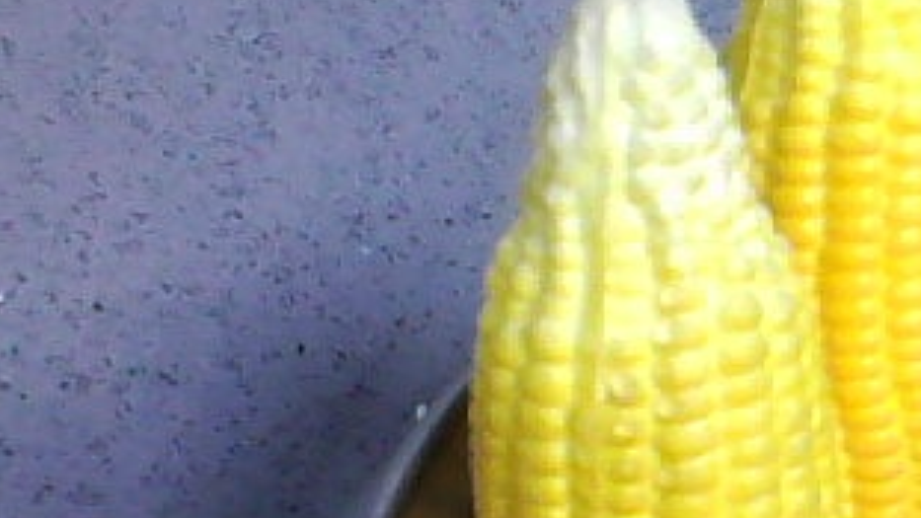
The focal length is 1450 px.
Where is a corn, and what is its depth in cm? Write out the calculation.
Position in the image: (655, 448)
Endpoints: (472, 431), (833, 416)
Size in the image = sqrt((833 - 472)^2 + (431 - 416)^2) = 361 px
Actual size: about 4.1 cm
Distance from the camera = focal length * actual size / size in the image = 1450 * 4.1 / 361 = 16.5 cm
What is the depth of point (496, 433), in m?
0.163
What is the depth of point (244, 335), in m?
0.331
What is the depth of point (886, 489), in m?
0.194
